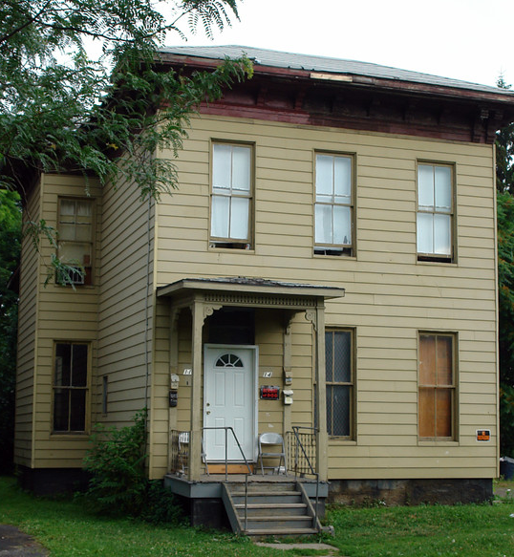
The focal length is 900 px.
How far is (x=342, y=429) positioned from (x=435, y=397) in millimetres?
1971

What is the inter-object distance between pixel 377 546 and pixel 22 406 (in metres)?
12.1

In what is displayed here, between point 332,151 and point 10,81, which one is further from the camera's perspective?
point 332,151

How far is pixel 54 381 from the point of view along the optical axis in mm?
19623

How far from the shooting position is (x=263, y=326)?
53.3 feet

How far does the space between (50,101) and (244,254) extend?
7.25 m

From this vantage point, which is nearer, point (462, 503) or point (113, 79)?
point (113, 79)

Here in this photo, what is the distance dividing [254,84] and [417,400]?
6597 mm

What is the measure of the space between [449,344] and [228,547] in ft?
23.5

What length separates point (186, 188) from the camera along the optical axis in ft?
51.7

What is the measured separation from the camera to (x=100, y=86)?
9.57m

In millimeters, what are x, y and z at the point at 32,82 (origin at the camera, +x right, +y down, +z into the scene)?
(-2356, -2051, 9361)

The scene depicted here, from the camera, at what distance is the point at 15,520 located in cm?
1505

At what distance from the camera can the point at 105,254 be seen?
19.5 meters

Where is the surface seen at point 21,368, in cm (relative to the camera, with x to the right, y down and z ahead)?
(-589, 224, 2250)

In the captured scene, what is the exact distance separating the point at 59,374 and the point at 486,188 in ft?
32.5

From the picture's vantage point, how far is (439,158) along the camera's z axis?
57.2 ft

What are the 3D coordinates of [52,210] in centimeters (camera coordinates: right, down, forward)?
(-456, -151, 1996)

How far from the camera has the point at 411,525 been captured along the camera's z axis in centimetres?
1406

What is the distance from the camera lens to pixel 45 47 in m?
9.52

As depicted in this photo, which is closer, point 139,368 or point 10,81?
point 10,81
